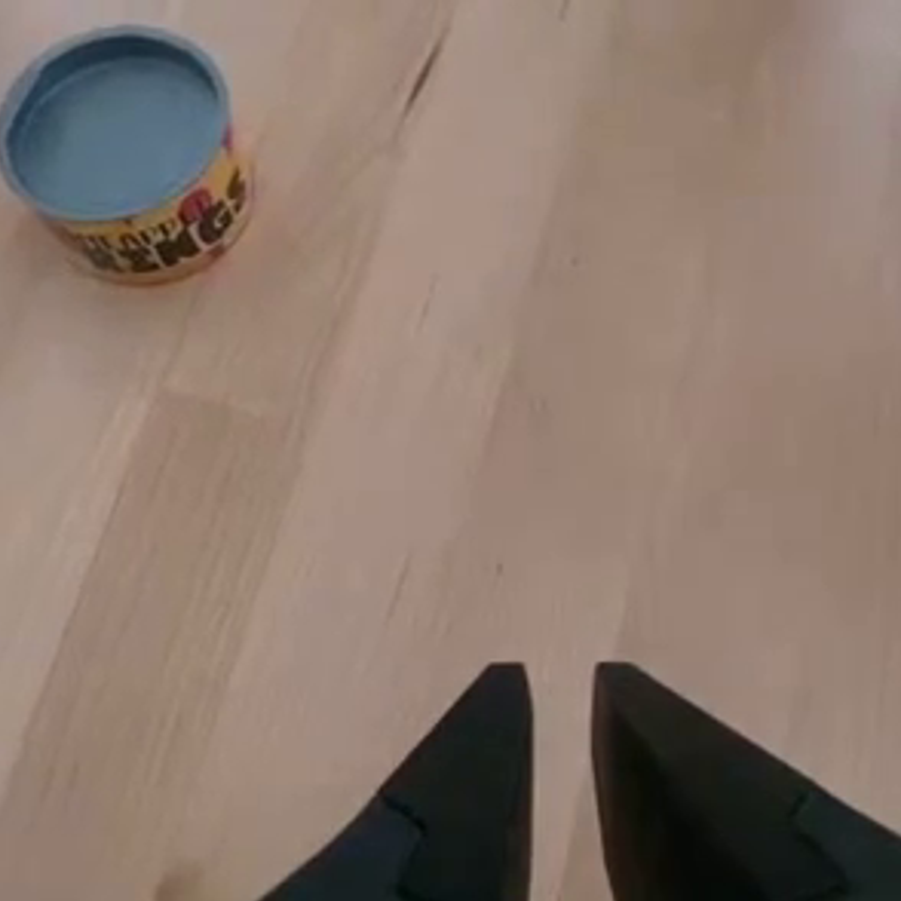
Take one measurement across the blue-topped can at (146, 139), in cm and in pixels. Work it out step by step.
Actual size ≈ 6.4 cm
Edge pixels: (54, 232), (219, 67)
Size in pixels = √((219 - 54)² + (232 - 67)²) = 233 px
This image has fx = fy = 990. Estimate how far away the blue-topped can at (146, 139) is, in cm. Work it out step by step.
Depth = focal length × actual size / size in pixels = 990 × 6.4 / 233 = 27.2 cm
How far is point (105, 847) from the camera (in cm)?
24.2
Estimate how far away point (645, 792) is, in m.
0.085
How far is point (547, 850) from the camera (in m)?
0.239
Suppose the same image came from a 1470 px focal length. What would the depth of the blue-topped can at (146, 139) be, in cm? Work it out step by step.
Depth = focal length × actual size / size in pixels = 1470 × 6.4 / 233 = 40.4 cm
